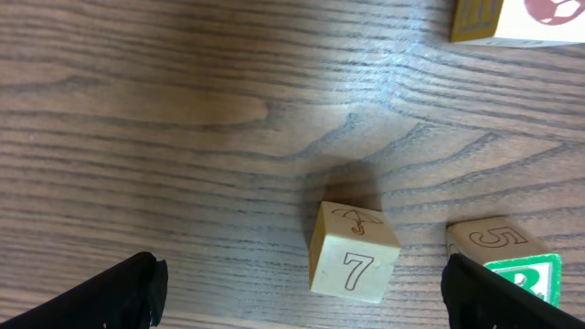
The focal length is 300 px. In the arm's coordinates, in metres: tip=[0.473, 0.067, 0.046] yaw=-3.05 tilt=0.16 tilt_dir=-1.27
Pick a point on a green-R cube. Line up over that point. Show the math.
Green-R cube: at (509, 259)
Where the gripper would land: (294, 205)
Gap right in the image ≈ 0.085 m
Gap up in the image ≈ -0.007 m
Image right, in the arm's axes = (cos(yaw), sin(yaw)) = (cos(-3.05), sin(-3.05)) = (-0.996, -0.091)
Image up, in the arm's axes = (-sin(yaw), cos(yaw)) = (0.091, -0.996)
Move = gap right × image right + gap up × image up = 0.085 × (-0.996, -0.091) + (-0.007) × (0.091, -0.996) = (-0.085, -0.001) m
Target = tip + move = (0.473, 0.067) + (-0.085, -0.001) = (0.388, 0.066) m
Length of the move = √((-0.085)² + (-0.001)²) = 0.085 m
Lined up before the move (within 0.02 m)? 0.085 ≥ 0.02, so no
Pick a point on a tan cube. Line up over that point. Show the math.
Tan cube: at (356, 251)
Where the gripper would land: (294, 205)
Gap right in the image ≈ 0.025 m
Gap up in the image ≈ -0.004 m
Image right, in the arm's axes = (cos(yaw), sin(yaw)) = (cos(-3.05), sin(-3.05)) = (-0.996, -0.091)
Image up, in the arm's axes = (-sin(yaw), cos(yaw)) = (0.091, -0.996)
Move = gap right × image right + gap up × image up = 0.025 × (-0.996, -0.091) + (-0.004) × (0.091, -0.996) = (-0.025, 0.002) m
Target = tip + move = (0.473, 0.067) + (-0.025, 0.002) = (0.448, 0.069) m
Length of the move = √((-0.025)² + 0.002²) = 0.025 m
Lined up before the move (within 0.02 m)? 0.025 ≥ 0.02, so no
